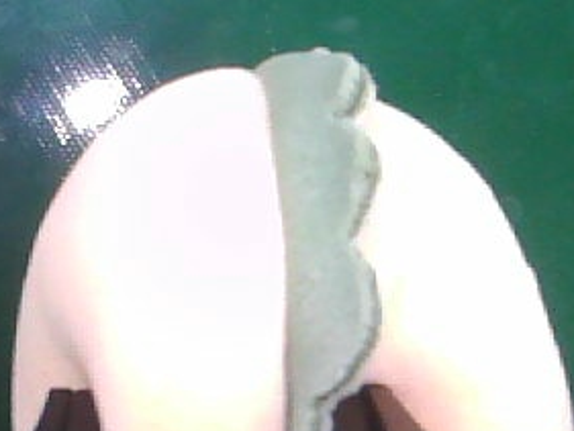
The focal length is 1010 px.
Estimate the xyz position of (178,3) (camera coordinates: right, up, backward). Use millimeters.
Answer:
(-20, 39, -182)

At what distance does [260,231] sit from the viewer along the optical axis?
97 mm

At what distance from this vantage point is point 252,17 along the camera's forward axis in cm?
18.2

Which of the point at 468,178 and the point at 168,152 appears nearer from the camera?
the point at 168,152

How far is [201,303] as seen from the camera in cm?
9.2

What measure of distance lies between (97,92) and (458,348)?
3.45 inches

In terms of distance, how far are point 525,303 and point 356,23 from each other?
2.97 inches

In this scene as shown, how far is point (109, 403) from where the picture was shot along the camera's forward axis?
0.09 m

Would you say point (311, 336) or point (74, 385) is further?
point (74, 385)

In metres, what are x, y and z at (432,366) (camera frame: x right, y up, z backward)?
(0.016, -0.017, -0.115)

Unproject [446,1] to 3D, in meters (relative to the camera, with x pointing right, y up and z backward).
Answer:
(0.029, 0.039, -0.186)

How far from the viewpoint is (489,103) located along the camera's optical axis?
0.18 m

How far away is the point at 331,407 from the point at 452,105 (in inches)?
3.86

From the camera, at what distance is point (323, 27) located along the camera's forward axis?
0.599 feet

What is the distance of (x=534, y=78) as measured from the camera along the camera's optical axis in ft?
0.60

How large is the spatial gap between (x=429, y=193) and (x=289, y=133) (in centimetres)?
2.3

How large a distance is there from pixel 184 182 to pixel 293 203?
12 mm

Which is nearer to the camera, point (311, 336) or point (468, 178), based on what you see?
point (311, 336)

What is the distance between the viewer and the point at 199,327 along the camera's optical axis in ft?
0.30

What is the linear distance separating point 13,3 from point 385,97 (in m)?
0.07

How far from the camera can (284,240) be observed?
9.6cm
